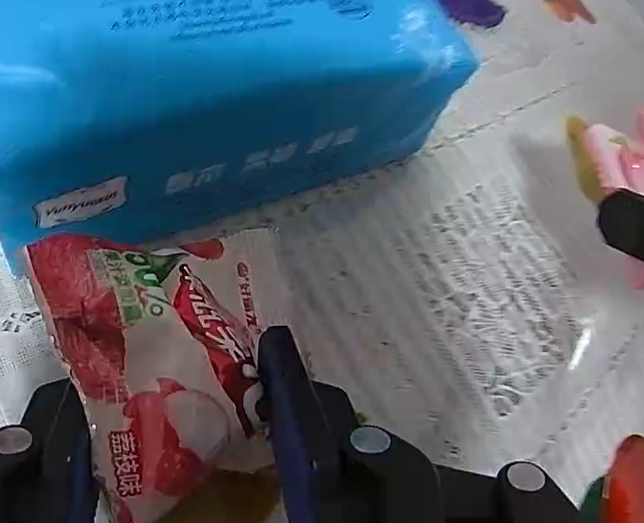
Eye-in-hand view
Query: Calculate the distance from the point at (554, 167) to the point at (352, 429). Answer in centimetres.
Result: 20.1 centimetres
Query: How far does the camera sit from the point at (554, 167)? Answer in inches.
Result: 9.5 inches, roughly.
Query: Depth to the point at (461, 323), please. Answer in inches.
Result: 7.2 inches from the camera.
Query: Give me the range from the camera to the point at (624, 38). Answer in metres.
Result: 0.362 metres, roughly.
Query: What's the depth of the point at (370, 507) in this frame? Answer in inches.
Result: The depth is 3.0 inches.
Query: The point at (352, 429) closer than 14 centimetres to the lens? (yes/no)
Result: Yes.
